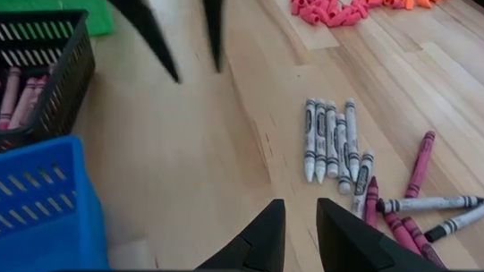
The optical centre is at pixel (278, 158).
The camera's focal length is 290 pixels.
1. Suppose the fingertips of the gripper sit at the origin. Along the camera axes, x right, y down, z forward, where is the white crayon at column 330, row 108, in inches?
[1.5, -2.6, 6.2]
